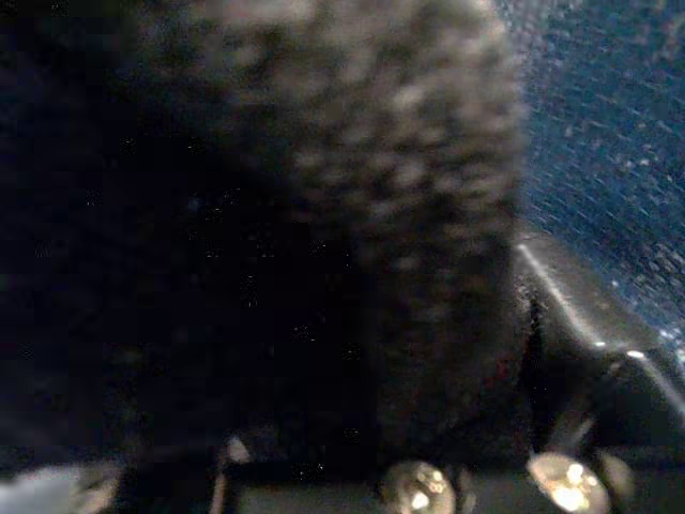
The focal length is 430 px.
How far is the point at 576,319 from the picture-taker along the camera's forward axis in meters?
0.058

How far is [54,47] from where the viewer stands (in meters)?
0.044

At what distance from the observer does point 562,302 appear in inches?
2.34

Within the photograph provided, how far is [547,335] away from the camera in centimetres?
6.1

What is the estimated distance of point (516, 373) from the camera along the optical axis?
2.40 inches

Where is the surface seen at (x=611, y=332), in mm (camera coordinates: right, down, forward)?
(35, 10, 56)

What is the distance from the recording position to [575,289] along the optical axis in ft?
0.200

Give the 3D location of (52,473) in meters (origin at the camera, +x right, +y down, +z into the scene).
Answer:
(-0.040, 0.030, 0.060)

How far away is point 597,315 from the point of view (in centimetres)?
5.8

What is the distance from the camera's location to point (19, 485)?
2.46 inches

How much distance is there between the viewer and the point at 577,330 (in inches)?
2.24
